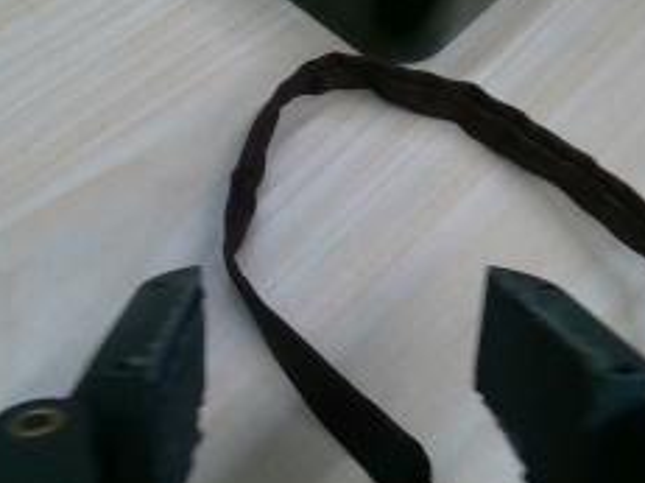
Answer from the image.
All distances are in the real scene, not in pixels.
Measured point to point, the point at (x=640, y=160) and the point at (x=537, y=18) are 5.6 centimeters apart.
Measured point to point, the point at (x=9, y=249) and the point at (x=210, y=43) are 8.2 centimeters apart.
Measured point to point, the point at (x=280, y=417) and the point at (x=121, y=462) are 7.1 centimeters apart.
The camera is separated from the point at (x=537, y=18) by 19.8 centimeters.
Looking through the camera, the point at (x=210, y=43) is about 18.1 centimeters away.
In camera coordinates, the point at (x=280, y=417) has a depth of 13.8 centimeters.
